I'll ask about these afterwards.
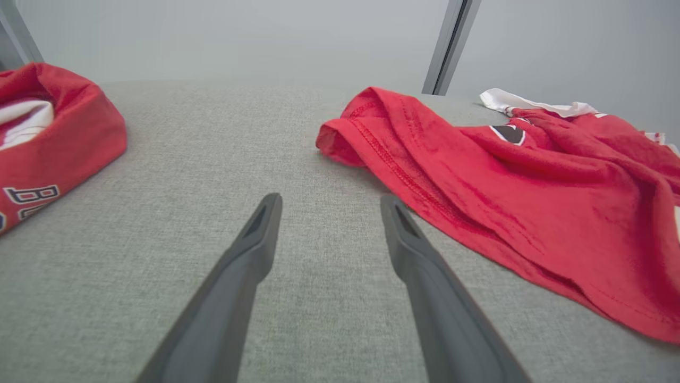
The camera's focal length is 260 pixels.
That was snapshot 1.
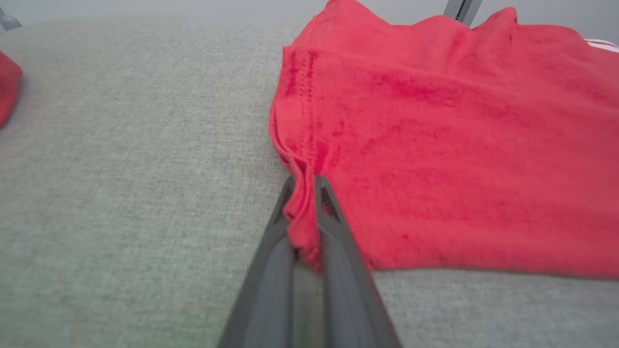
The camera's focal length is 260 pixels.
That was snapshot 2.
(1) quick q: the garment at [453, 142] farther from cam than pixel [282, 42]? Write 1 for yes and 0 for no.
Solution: 0
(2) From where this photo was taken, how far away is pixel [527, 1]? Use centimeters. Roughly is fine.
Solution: It's 46 centimetres away.
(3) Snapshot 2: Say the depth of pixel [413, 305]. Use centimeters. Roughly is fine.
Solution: Maybe 8 centimetres.
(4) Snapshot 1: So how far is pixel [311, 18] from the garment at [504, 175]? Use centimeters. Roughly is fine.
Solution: That's roughly 54 centimetres.
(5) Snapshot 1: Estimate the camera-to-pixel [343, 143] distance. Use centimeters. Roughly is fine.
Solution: Approximately 20 centimetres.
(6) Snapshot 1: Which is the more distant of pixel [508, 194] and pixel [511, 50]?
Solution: It would be pixel [511, 50].
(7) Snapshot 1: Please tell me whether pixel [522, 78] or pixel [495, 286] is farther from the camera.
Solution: The more distant is pixel [522, 78].
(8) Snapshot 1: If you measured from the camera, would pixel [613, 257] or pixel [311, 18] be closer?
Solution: Pixel [613, 257] is nearer the lens.
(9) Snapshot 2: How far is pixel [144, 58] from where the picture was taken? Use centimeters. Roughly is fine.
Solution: That's 18 centimetres.
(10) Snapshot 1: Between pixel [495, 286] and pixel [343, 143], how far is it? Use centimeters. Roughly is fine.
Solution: 14 centimetres
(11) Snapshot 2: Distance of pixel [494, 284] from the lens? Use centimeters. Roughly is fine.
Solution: 8 centimetres from the camera.
